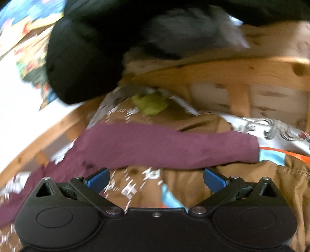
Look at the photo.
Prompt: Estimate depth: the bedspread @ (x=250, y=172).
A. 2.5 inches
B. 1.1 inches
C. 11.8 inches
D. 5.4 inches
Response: D

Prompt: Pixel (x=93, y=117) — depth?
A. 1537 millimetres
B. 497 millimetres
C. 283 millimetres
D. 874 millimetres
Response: B

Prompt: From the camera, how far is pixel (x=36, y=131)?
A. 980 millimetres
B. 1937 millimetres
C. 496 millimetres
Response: C

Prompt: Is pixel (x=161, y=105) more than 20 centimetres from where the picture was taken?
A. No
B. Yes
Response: B

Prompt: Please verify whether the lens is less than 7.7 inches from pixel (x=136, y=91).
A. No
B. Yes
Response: A

